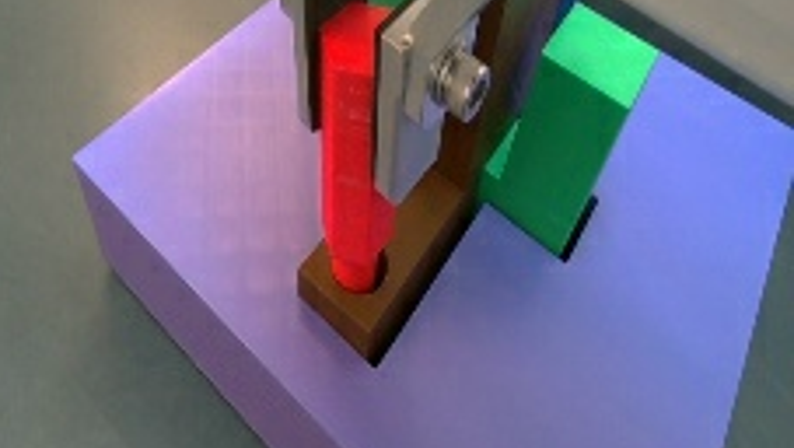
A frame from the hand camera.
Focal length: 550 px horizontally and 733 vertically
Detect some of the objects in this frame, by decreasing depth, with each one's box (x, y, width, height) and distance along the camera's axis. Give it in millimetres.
- brown block: [297, 168, 175, 196]; 199 mm
- green block: [479, 4, 179, 252]; 172 mm

